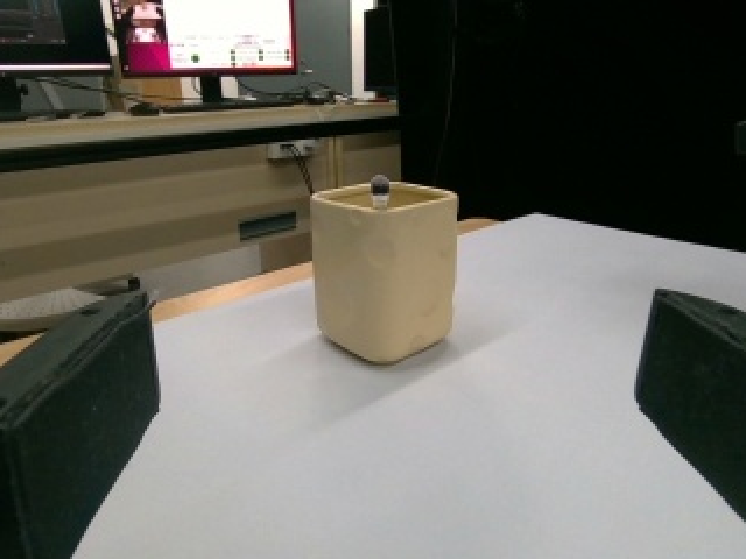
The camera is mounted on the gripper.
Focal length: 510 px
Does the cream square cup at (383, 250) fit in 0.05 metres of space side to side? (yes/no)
No

